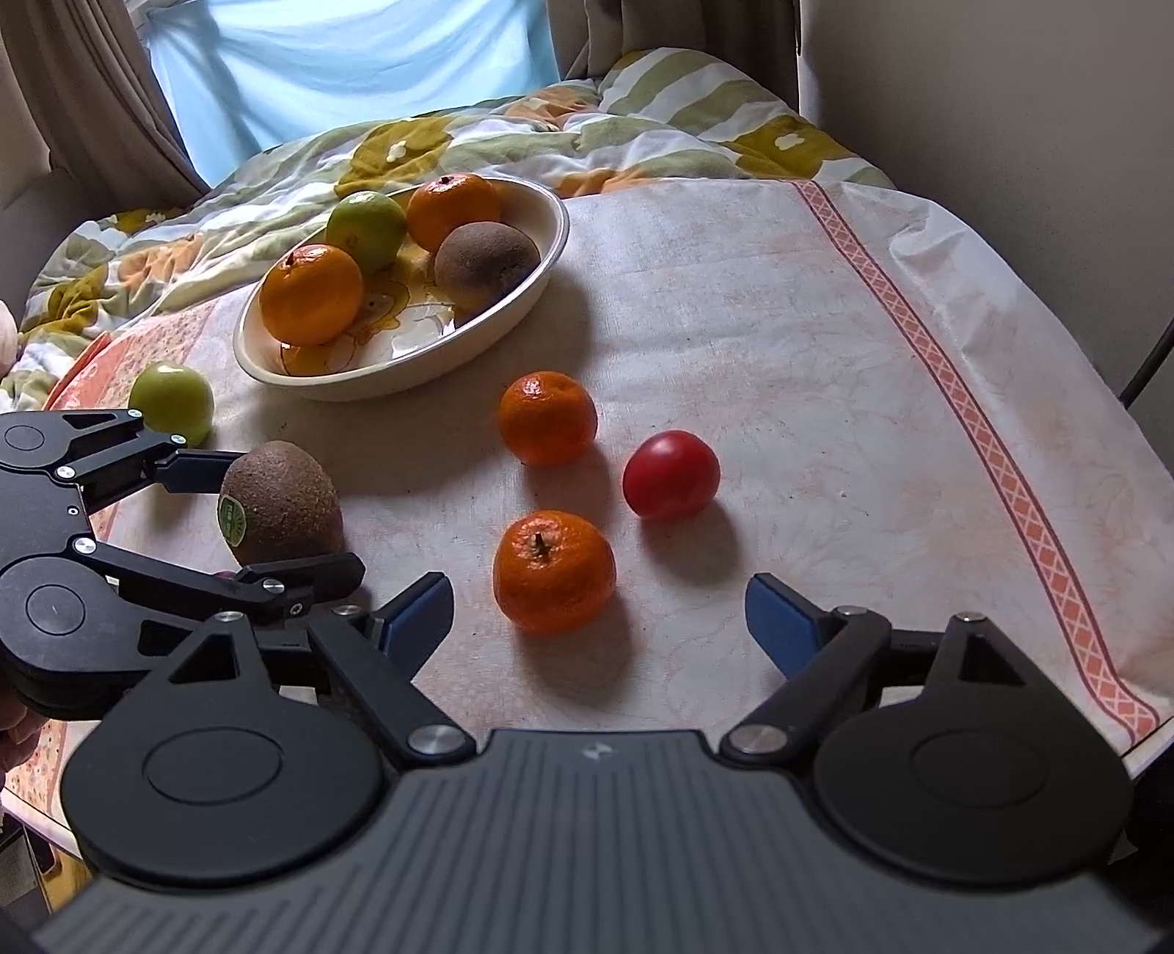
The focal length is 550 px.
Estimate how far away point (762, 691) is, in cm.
15.2
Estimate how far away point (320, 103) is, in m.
1.185
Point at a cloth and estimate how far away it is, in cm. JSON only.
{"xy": [605, 124], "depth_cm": 78.2}
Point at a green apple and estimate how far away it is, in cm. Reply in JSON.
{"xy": [173, 395], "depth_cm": 22.6}
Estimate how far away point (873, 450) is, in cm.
20.1
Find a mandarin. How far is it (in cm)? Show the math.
Location: (552, 561)
Opposite edges: (554, 511), (554, 634)
Span in pixels = 634 - 511 = 123 px
Actual span ~ 3.8 cm
Distance = focal length * actual span / span in pixels = 550 * 3.8 / 123 = 17.0 cm
